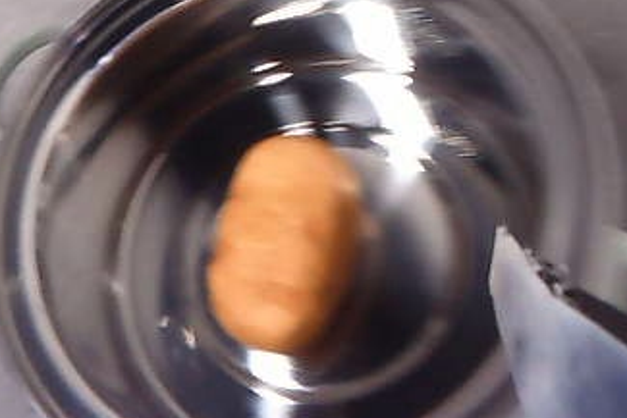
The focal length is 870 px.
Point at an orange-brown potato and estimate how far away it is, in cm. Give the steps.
Position in the image: (286, 241)
Edge pixels: (254, 347), (321, 138)
Span in pixels = √((321 − 254)² + (347 − 138)²) = 219 px
True span ≈ 9.0 cm
Distance = focal length × true span ÷ span in pixels = 870 × 9.0 ÷ 219 = 35.8 cm
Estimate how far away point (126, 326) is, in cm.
39.3
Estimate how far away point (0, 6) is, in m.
0.61
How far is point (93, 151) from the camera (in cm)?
39.4
